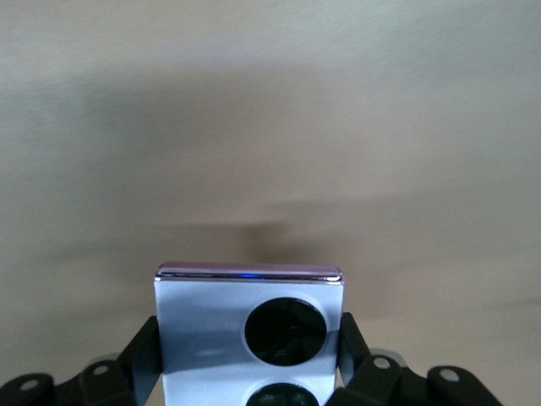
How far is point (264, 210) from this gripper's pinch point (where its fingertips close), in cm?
6.3

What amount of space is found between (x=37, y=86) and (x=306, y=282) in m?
0.16

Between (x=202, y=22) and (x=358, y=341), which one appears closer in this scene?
(x=358, y=341)

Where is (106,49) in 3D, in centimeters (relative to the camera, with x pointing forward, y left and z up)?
(15.6, 8.0, 7.5)

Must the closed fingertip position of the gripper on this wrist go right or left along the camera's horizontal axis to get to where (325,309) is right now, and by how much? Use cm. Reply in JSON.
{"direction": "right", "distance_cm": 3.2}

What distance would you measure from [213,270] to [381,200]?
10.8cm

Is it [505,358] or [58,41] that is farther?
[505,358]

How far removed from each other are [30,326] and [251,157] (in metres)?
0.19

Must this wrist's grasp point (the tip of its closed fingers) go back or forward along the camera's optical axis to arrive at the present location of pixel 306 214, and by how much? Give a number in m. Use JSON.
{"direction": "forward", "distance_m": 0.028}

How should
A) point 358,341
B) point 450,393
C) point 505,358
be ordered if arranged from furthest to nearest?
point 505,358, point 358,341, point 450,393

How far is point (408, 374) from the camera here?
108mm

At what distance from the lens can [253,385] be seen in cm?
13.9

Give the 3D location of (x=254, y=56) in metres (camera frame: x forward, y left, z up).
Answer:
(0.159, 0.009, 0.072)

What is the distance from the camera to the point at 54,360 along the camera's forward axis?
0.23m

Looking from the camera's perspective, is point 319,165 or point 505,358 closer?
point 319,165

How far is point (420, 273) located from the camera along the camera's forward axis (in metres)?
0.21

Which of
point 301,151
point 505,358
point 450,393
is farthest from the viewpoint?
point 505,358

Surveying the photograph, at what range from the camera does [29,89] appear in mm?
163

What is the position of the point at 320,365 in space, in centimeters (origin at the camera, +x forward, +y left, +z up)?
(13.7, -2.0, -6.8)

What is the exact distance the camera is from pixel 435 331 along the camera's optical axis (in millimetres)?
228

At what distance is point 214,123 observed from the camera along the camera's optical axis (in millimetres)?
171

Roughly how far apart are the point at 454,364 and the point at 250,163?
0.696 ft

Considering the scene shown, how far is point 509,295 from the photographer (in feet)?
0.71

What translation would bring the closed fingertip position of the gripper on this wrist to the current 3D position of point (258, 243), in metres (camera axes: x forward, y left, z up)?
(0.035, -0.002, 0.036)

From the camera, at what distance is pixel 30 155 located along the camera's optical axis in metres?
0.17

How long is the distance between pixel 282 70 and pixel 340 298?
0.363ft

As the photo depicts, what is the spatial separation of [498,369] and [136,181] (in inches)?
11.32
